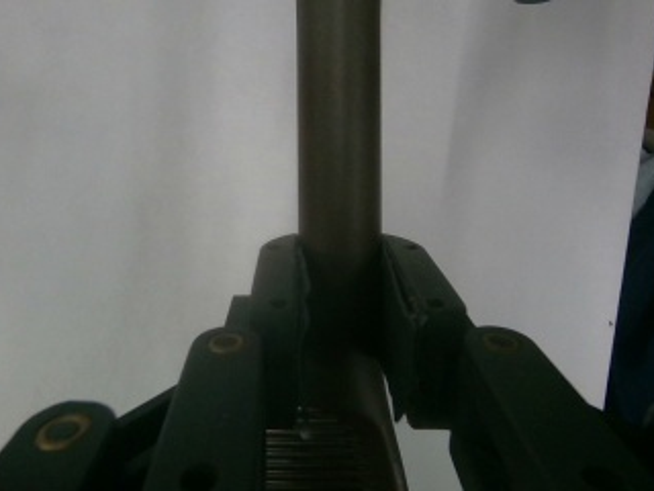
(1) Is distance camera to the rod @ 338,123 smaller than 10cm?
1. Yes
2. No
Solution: 1
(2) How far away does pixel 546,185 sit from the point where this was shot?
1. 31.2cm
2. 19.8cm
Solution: 2
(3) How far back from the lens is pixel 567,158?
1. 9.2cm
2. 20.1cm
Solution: 2
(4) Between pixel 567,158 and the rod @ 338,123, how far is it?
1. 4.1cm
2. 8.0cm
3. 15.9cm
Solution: 3
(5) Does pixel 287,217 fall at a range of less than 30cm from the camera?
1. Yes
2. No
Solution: 1
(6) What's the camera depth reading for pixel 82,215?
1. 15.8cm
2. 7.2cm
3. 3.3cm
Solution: 1
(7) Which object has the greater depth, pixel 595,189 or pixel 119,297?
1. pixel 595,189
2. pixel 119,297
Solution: 1
